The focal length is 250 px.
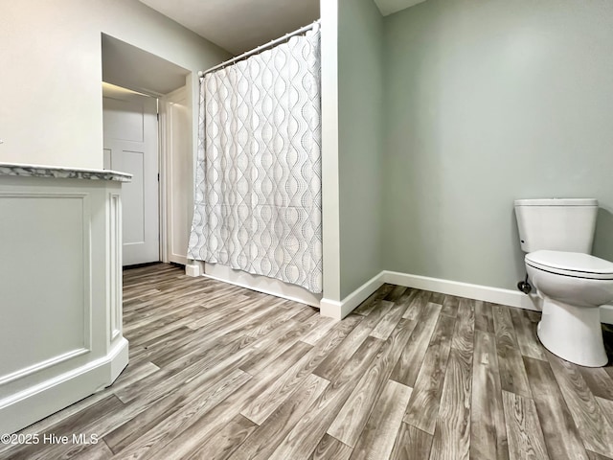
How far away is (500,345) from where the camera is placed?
51.8 inches

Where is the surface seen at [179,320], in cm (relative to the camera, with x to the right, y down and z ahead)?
(-82, 58, 161)

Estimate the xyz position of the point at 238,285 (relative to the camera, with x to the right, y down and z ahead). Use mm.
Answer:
(-622, 500, 2277)

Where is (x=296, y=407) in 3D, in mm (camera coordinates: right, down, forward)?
(-37, 655, 925)

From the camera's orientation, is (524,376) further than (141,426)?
Yes

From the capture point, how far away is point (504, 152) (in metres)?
1.78

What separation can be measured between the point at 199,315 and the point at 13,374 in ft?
2.98

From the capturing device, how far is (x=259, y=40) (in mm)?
2604

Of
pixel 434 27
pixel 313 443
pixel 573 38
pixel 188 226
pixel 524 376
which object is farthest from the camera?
pixel 188 226

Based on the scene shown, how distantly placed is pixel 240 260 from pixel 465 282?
1.84 meters

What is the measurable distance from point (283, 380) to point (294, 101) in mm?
1708

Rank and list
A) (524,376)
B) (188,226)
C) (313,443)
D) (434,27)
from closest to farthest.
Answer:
1. (313,443)
2. (524,376)
3. (434,27)
4. (188,226)

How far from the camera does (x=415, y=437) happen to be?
80cm

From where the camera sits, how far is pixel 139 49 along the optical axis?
2062mm

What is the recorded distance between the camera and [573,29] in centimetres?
156

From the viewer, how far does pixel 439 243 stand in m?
2.06

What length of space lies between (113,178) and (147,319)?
102 centimetres

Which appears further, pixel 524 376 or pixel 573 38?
pixel 573 38

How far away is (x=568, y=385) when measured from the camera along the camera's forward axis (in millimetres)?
1027

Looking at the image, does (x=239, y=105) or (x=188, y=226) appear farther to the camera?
(x=188, y=226)

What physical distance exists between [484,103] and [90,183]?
2.41 metres

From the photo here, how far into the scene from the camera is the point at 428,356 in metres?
1.23

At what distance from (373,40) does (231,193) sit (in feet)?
5.60
